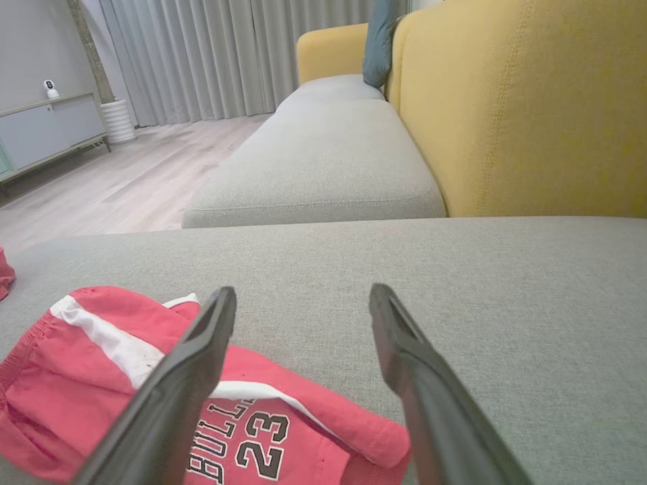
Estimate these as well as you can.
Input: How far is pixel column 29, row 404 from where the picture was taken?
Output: roughly 218 millimeters
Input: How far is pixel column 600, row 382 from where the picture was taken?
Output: roughly 236 millimeters
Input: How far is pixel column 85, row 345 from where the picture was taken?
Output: roughly 245 millimeters
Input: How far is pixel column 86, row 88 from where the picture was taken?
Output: roughly 3080 millimeters
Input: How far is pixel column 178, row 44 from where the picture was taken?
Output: roughly 3506 millimeters
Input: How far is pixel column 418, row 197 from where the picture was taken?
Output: roughly 670 millimeters
